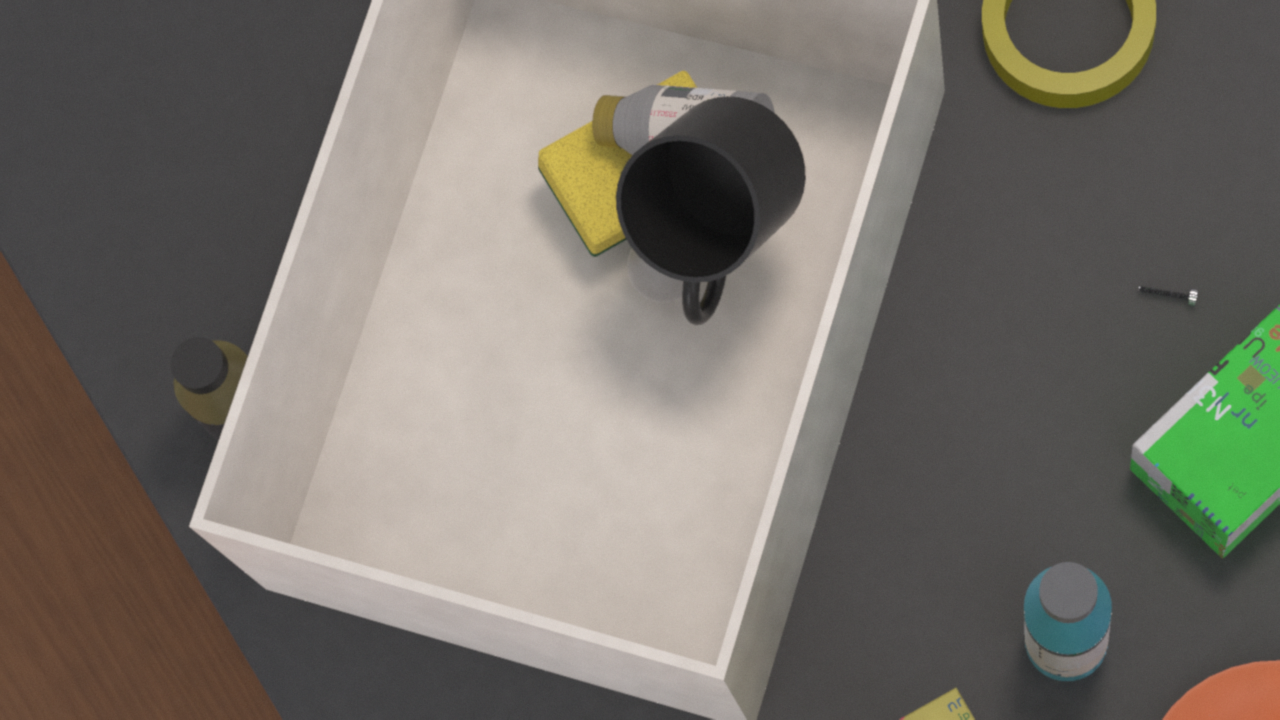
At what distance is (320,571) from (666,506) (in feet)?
0.754

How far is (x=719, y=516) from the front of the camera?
5.827ft

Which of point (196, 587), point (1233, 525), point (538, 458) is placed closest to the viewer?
point (1233, 525)

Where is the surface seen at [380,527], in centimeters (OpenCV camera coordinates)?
(-15.2, 9.8, 180.0)

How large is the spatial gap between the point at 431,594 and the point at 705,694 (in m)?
0.162

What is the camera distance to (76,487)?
2.515 m

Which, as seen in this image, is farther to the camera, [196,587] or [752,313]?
[196,587]

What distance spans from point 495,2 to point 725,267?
300 millimetres

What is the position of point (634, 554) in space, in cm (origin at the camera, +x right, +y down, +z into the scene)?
(-0.3, 11.3, 177.6)

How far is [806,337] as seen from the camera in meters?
1.798

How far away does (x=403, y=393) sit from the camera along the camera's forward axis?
1.820 metres

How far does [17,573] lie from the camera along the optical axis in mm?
2502

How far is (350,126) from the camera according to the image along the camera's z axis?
5.611ft

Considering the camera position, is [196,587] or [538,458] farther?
[196,587]

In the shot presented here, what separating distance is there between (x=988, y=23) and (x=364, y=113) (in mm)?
377

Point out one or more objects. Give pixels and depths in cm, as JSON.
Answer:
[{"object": "bolt", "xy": [1174, 294], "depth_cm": 177.4}, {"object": "mug", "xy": [710, 195], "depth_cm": 173.3}]

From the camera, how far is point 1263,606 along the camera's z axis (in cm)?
172.6

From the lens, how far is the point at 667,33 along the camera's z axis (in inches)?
73.27
